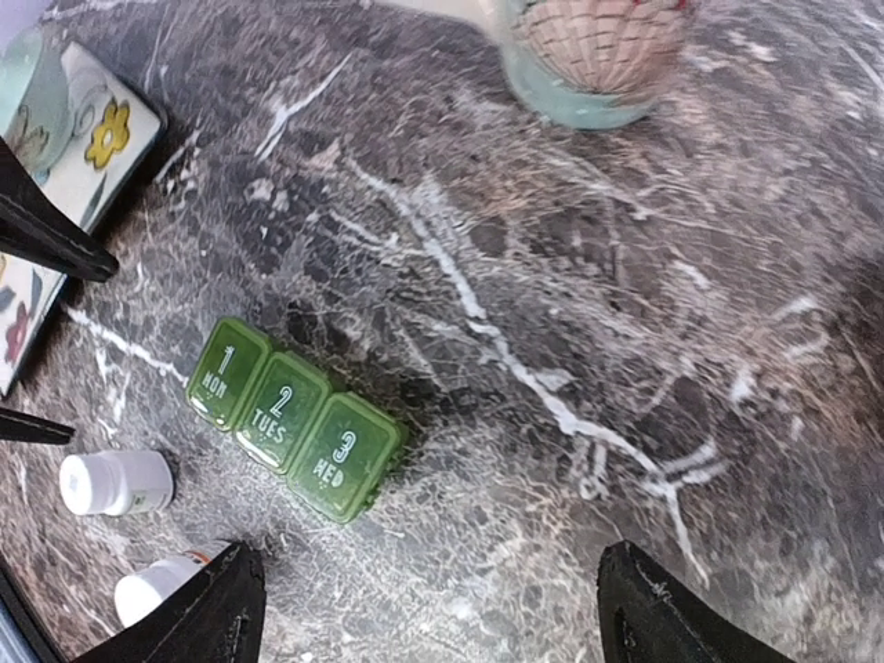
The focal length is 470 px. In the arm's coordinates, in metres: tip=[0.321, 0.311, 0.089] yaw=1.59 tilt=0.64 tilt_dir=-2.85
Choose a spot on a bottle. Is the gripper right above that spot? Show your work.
Bottle: at (108, 482)
Going straight down, the gripper lands at: (472, 506)
Gap right in the image ≈ -0.144 m
Gap up in the image ≈ 0.002 m
Image right, in the arm's axes = (cos(yaw), sin(yaw)) = (cos(1.59), sin(1.59)) = (-0.019, 1.000)
Image up, in the arm's axes = (-sin(yaw), cos(yaw)) = (-1.000, -0.019)
Move = gap right × image right + gap up × image up = -0.144 × (-0.019, 1.000) + 0.002 × (-1.000, -0.019) = (0.001, -0.144) m
Goal = tip + move = (0.321, 0.311) + (0.001, -0.144) = (0.322, 0.167) m
Distance to move = √(0.001² + (-0.144)²) = 0.144 m
Lined up (within 0.02 m)? 0.144 ≥ 0.02, so no
